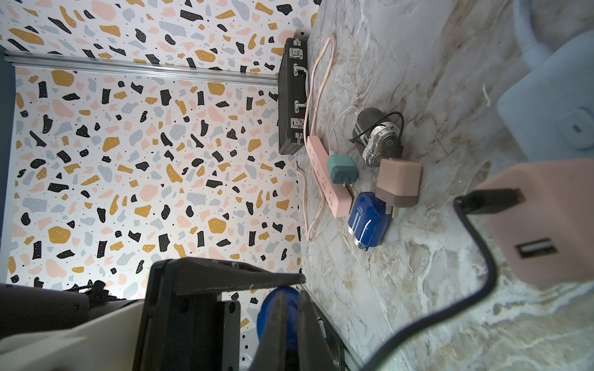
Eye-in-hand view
What's the depth to the pink-brown adapter near 398,183? Answer in a sentence.
The scene depth at the pink-brown adapter near 398,183 is 21.4 cm.

the green adapter near 341,169, width
Answer in a sentence.
The breadth of the green adapter near 341,169 is about 4.8 cm.

What's the straight distance from the grey shaver near 376,138 over to the green adapter near 341,169? Answer in a sentence.
Measured in 3D, the distance from the grey shaver to the green adapter near 341,169 is 9.9 cm.

